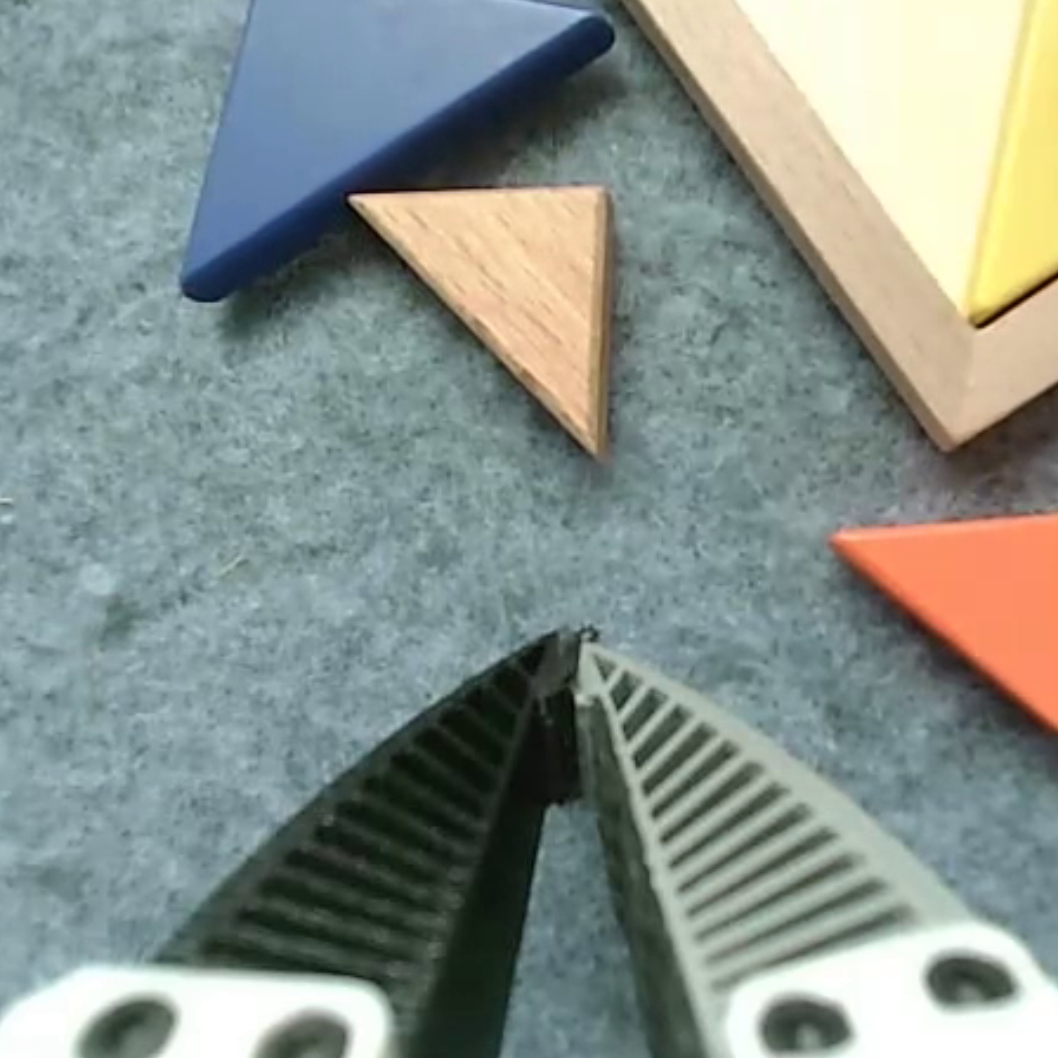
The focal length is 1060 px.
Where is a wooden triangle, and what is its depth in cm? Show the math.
Location: (518, 258)
Edges: (472, 331), (608, 200)
Size in pixels = √((608 − 472)² + (331 − 200)²) = 189 px
Real size ≈ 2.4 cm
Depth = focal length × real size ÷ size in pixels = 1060 × 2.4 ÷ 189 = 13.5 cm
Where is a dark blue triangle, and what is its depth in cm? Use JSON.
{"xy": [364, 69], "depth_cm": 13.7}
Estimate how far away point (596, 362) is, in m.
0.131
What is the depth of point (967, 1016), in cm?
7.0
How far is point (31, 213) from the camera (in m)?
0.154
